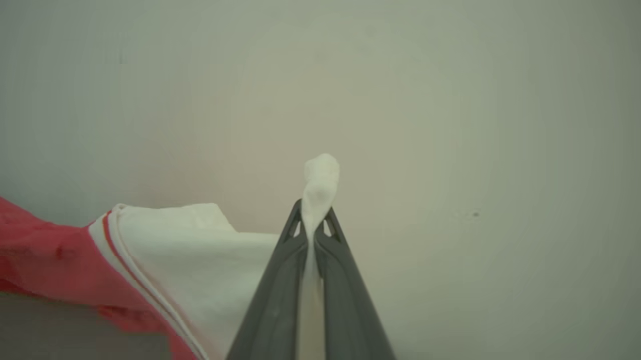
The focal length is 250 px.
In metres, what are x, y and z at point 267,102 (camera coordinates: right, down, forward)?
(-0.077, -0.140, 0.354)

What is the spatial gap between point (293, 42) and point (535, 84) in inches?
12.58

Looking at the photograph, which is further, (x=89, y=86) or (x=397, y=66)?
(x=89, y=86)

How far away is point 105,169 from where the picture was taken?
419 millimetres

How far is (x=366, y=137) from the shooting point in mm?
347

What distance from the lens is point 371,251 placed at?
15.29 inches

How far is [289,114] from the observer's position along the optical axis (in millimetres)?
354

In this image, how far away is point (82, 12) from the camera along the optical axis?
0.356 metres

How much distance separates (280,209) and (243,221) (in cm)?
6.9

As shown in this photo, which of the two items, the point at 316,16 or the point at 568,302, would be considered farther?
the point at 568,302

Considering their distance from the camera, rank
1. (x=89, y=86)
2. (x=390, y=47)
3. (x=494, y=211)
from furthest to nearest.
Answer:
(x=89, y=86), (x=494, y=211), (x=390, y=47)

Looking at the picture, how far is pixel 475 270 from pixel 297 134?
1.130ft

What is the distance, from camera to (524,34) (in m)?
0.289

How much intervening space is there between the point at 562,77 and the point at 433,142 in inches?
6.75

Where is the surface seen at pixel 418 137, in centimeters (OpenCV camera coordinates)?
(13.6, -8.6, 33.8)

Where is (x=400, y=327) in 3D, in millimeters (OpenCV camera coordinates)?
(137, 221, 414)

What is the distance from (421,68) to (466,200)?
193 mm

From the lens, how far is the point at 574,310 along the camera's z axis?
0.366 metres

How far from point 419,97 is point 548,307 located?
389 mm

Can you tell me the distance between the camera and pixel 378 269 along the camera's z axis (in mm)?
394

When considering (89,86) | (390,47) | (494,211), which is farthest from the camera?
(89,86)

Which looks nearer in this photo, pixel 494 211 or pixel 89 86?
pixel 494 211

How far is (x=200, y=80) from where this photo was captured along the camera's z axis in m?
0.358
